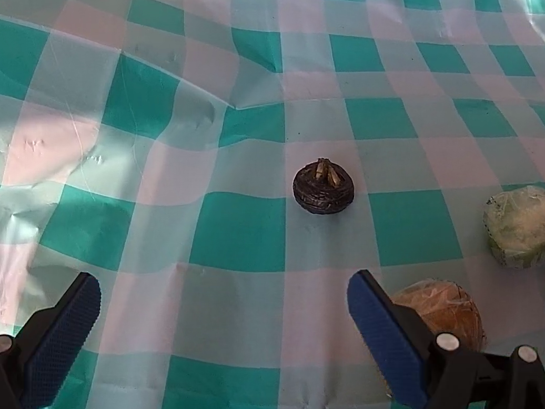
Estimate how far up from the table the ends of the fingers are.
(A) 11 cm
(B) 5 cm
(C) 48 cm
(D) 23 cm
B
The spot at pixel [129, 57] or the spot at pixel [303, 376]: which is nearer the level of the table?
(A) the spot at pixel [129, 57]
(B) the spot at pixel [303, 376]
B
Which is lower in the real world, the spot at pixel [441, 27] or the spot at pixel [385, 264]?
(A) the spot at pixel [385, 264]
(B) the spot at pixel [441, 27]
A
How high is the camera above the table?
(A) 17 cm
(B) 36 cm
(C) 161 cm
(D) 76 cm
A
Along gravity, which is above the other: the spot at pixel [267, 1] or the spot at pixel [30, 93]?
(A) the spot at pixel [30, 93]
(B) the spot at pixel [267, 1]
A
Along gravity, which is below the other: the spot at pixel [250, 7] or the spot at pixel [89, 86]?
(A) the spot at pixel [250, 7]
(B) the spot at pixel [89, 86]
A
